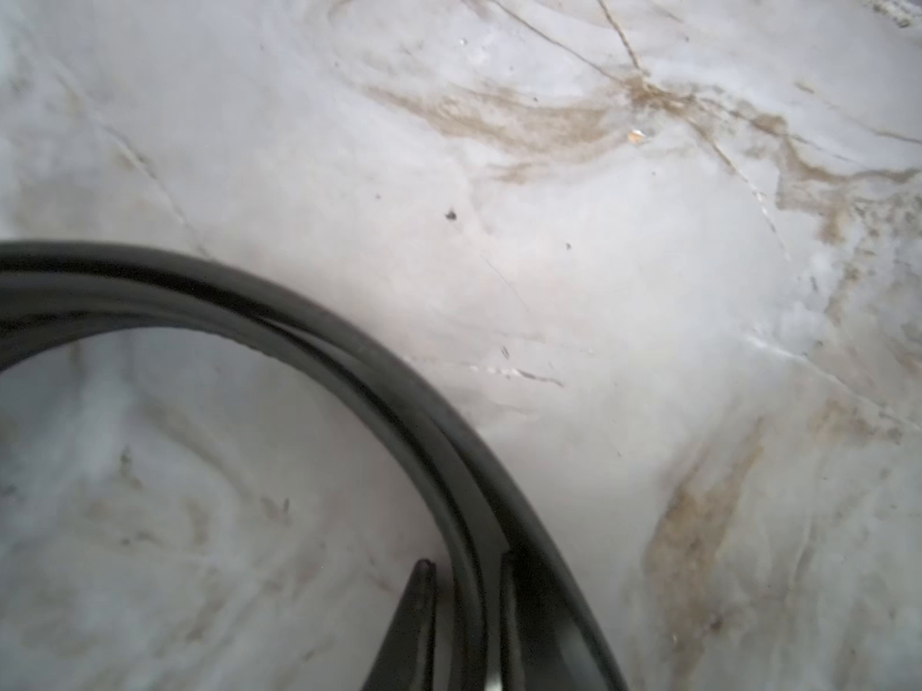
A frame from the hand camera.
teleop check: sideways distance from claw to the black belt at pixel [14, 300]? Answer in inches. Roughly 3.5 inches to the left.
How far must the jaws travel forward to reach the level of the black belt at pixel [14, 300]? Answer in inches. Around 0.5 inches forward.
